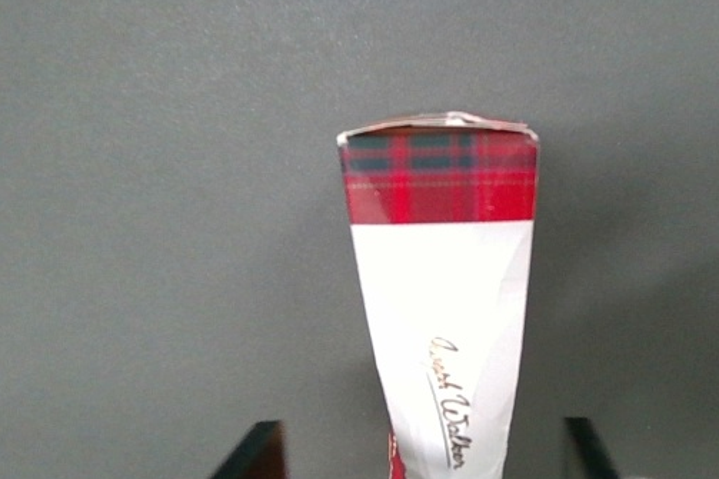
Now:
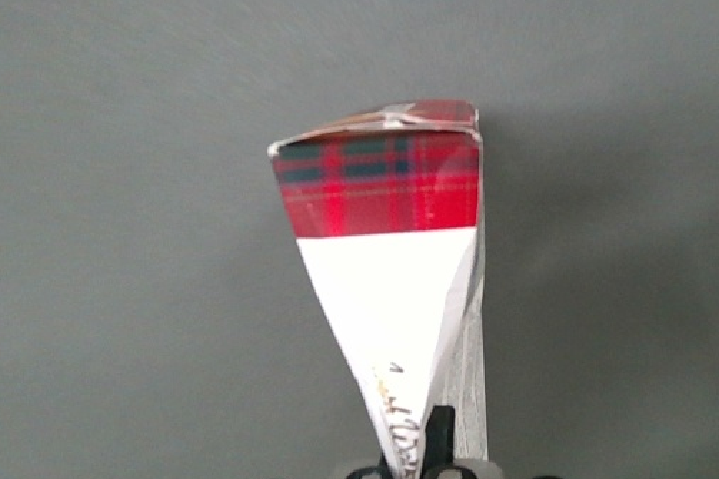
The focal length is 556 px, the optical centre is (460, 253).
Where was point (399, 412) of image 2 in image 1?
moved
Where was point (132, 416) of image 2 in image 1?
[66, 470]
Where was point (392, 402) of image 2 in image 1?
moved
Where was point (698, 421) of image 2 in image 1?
out of view
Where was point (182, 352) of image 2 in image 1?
[123, 393]
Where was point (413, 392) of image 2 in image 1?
moved
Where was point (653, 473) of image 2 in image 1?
out of view
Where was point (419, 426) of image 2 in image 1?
moved
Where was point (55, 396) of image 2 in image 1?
out of view
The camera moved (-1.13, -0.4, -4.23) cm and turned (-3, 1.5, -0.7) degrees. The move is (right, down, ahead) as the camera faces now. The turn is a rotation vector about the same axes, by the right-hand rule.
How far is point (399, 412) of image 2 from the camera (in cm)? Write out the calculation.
Match in image 1: it moved, so can't triangulate
Depth by eye ≈ 13.0 cm
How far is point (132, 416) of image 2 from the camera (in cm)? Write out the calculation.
Match in image 1: (66, 470)
Lens distortion: small
With the camera's turn undone = (66, 470) rotated by (3, -1.5, 0.7) degrees = (49, 436)
Parallax in x = 49 - 132 = -83 px
Pixels from centre = 49 - 460 = -411 px
Depth = (focal length * move right - pixels from centre * move ahead) / parallax = (556 * (-1.13) - (-411) * (-4.23)) / (-83) = (-628.28 - 1738.53) / (-83) = -2366.81 / (-83) = 28.5 cm
